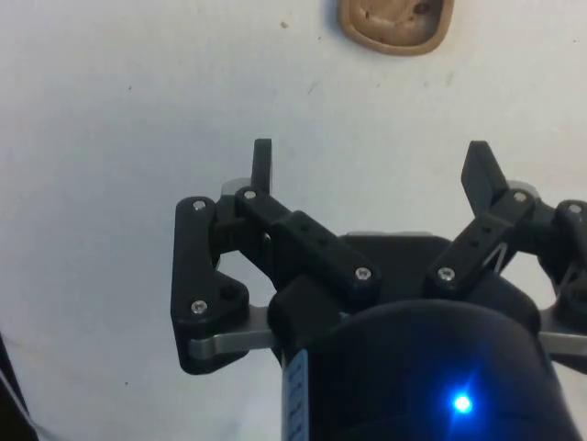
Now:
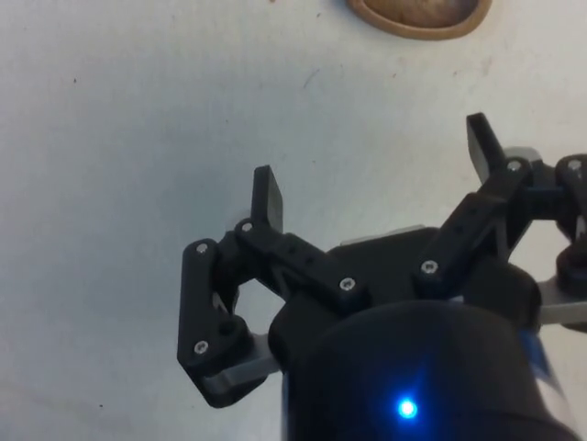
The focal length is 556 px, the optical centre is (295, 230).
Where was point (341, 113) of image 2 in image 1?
[337, 115]
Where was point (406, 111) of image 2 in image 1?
[388, 114]
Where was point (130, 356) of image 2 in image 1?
[154, 332]
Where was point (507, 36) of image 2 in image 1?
[464, 55]
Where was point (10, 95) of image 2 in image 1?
[78, 97]
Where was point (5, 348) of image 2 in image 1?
[47, 324]
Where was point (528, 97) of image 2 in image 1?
[483, 104]
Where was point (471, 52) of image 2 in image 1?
[437, 67]
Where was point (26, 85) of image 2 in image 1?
[91, 90]
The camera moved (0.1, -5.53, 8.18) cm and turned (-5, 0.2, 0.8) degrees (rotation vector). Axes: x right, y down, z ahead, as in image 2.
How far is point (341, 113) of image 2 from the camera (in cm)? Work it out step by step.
In image 1: (337, 115)
Lens distortion: small
Corrected for the turn = (337, 115) rotated by (5, -0.2, -0.8) degrees = (334, 63)
Disparity in y = 63 - 113 = -50 px
Pixels from centre = 63 - 230 = -167 px
Depth = (focal length × move down - pixels from centre × move ahead) / disparity = (556 × (-5.53) - (-167) × 8.18) / (-50) = (-3074.68 - (-1366.06)) / (-50) = -1708.62 / (-50) = 34.2 cm
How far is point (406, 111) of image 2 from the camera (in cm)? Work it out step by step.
In image 1: (388, 114)
Lens distortion: small
Corrected for the turn = (388, 114) rotated by (5, -0.2, -0.8) degrees = (386, 61)
Disparity in y = 61 - 111 = -50 px
Pixels from centre = 61 - 230 = -169 px
Depth = (focal length × move down - pixels from centre × move ahead) / disparity = (556 × (-5.53) - (-169) × 8.18) / (-50) = (-3074.68 - (-1382.42)) / (-50) = -1692.26 / (-50) = 33.8 cm
